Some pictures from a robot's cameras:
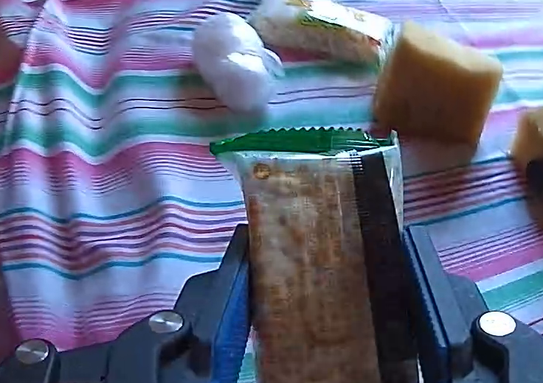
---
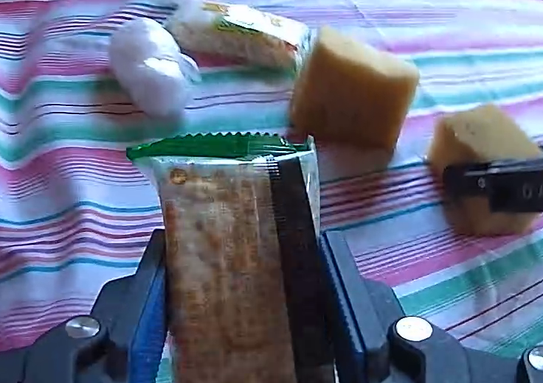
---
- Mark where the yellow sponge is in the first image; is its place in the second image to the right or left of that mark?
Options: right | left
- left
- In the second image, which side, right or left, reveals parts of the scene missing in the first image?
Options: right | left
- right
